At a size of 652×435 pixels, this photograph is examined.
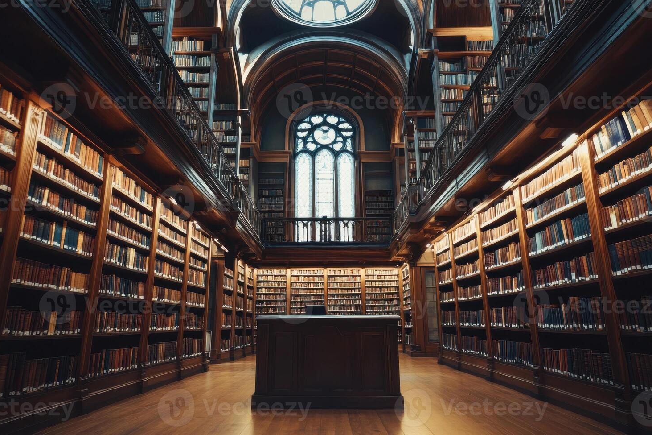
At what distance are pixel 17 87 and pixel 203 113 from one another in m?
4.37

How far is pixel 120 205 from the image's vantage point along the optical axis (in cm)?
426

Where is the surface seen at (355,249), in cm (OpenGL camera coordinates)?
(73, -79, -1070)

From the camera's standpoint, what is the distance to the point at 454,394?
14.3 feet

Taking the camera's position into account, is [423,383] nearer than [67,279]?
No

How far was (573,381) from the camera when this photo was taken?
11.8 ft

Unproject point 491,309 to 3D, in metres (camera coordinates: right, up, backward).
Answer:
(2.10, -1.16, -5.51)

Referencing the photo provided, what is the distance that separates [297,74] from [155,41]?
9239mm

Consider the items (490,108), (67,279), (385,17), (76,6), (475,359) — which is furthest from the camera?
(385,17)

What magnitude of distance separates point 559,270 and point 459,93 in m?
4.29

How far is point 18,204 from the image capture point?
2.76 m

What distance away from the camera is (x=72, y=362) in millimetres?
3420

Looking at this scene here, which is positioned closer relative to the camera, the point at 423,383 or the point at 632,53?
the point at 632,53

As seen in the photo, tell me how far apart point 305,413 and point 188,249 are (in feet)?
10.8

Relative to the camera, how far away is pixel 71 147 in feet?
11.2

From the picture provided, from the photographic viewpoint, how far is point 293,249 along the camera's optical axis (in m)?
10.7

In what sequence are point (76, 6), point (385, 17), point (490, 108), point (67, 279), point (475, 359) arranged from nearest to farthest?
point (76, 6) < point (67, 279) < point (490, 108) < point (475, 359) < point (385, 17)

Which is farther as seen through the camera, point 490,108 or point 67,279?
point 490,108

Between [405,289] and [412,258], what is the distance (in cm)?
169

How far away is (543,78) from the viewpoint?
10.3ft

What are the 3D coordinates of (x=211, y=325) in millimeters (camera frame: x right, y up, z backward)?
(-2048, -1923, -7734)

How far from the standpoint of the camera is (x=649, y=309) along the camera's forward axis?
2.80m

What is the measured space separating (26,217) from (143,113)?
1.25m
